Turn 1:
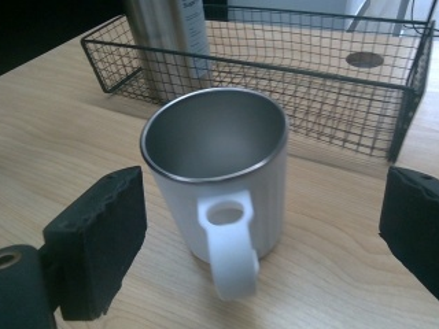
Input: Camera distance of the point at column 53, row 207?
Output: About 29.0 centimeters
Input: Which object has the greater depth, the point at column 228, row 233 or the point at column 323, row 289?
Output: The point at column 323, row 289
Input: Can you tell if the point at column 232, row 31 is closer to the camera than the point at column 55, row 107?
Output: No
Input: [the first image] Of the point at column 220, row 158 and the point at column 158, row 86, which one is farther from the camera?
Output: The point at column 158, row 86
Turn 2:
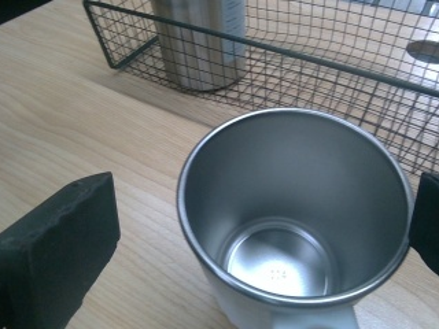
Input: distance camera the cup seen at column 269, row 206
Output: About 16.0 centimeters
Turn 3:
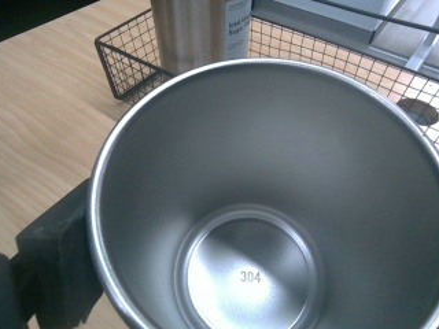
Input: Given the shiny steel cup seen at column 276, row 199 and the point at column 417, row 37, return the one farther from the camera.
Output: The point at column 417, row 37
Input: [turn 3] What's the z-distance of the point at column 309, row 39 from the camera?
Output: About 45.7 centimeters
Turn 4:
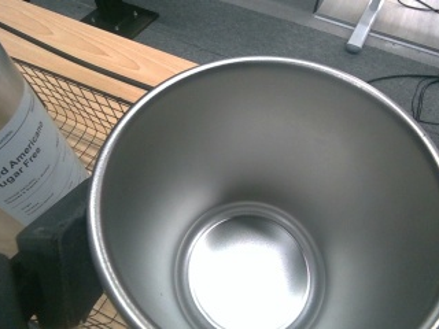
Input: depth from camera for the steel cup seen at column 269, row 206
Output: About 11.4 centimeters
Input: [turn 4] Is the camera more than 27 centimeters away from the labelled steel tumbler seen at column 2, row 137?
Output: No
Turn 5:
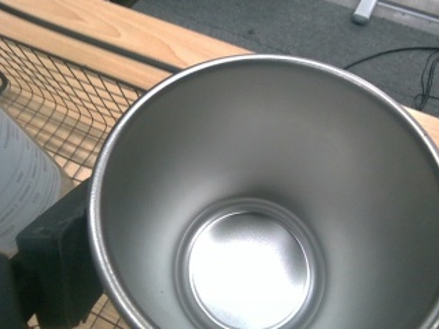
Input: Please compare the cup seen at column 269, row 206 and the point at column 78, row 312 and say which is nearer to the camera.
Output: The point at column 78, row 312
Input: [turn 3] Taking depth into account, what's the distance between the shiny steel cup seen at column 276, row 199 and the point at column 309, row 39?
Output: About 42.3 centimeters
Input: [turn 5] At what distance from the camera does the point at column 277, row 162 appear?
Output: About 10.0 centimeters
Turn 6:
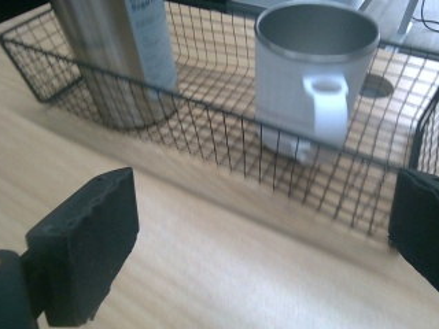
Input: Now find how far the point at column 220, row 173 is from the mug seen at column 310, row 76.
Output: About 11.3 centimeters
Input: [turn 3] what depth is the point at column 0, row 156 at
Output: About 31.7 centimeters
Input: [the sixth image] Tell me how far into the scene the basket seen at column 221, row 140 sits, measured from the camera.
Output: About 28.3 centimeters
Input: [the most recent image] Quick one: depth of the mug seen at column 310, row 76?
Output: About 18.3 centimeters
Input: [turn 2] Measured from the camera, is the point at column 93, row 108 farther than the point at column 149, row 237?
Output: Yes
